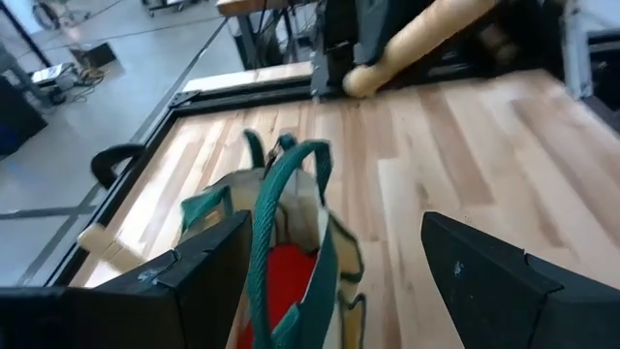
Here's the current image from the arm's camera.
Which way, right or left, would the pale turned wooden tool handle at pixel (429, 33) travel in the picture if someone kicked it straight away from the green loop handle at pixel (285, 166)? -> Right
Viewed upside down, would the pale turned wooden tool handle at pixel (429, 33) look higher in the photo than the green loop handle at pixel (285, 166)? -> No
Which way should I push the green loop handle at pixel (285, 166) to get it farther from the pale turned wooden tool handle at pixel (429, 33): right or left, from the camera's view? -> Left
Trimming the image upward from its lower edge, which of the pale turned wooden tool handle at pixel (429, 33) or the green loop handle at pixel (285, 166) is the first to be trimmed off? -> The green loop handle
